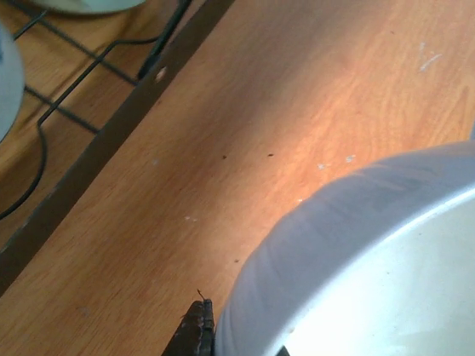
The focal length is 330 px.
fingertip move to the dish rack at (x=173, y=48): 2.5 cm left, 6.9 cm up, 9.4 cm forward
